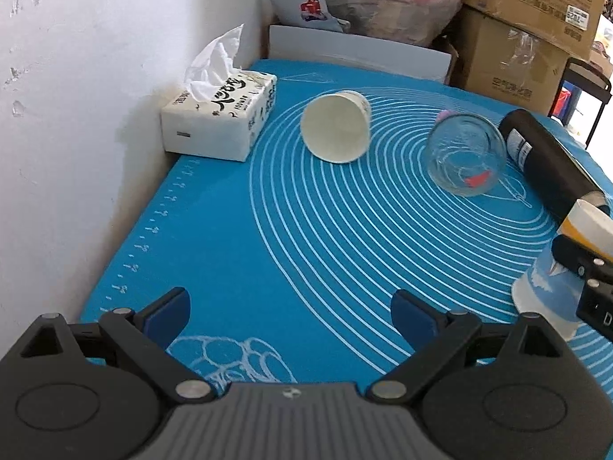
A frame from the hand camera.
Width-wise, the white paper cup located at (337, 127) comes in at 67 mm.
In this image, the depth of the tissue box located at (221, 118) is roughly 291 mm.
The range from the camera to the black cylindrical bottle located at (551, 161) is 293 mm.
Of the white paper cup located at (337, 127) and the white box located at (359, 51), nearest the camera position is the white paper cup.
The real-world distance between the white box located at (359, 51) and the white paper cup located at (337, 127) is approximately 363 mm.
